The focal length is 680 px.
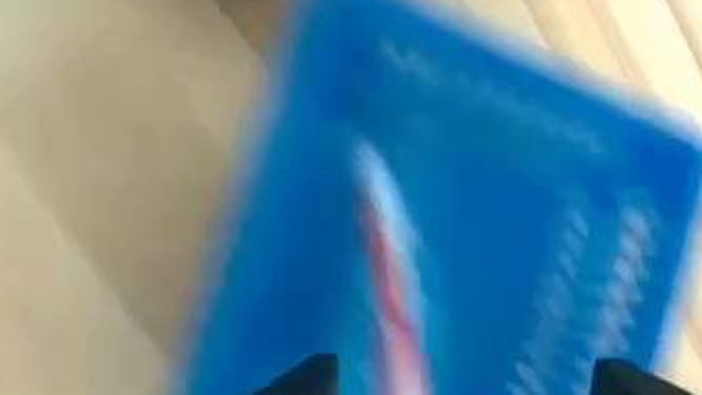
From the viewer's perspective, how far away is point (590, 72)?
0.231 m

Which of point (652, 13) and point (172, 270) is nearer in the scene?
point (172, 270)

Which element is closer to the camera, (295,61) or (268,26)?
(295,61)

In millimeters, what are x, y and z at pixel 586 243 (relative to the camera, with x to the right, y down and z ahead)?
(66, 13, 185)

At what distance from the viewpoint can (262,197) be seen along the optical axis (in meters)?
0.168

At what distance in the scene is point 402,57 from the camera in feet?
0.548

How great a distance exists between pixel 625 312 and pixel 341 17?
0.107 meters

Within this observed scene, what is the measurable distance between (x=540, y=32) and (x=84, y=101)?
5.58 inches

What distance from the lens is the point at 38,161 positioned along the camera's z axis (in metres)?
0.192

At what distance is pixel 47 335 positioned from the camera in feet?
0.621

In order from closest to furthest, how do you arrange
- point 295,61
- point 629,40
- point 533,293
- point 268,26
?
point 295,61 → point 533,293 → point 268,26 → point 629,40

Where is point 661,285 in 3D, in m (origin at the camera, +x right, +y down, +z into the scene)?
(0.083, 0.023, 0.173)

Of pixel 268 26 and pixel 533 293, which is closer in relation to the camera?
pixel 533 293

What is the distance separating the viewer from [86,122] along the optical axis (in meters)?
0.195

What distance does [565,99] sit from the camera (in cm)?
16.6

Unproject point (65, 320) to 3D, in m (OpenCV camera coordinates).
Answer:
(-0.077, 0.034, 0.190)

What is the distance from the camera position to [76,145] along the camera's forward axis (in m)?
0.194

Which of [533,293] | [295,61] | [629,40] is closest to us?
[295,61]

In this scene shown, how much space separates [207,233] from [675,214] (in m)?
0.130

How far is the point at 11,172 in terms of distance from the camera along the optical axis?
0.625ft

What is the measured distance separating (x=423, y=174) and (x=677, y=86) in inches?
4.74

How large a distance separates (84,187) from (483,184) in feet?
0.357

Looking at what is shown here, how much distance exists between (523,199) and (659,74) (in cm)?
9.4
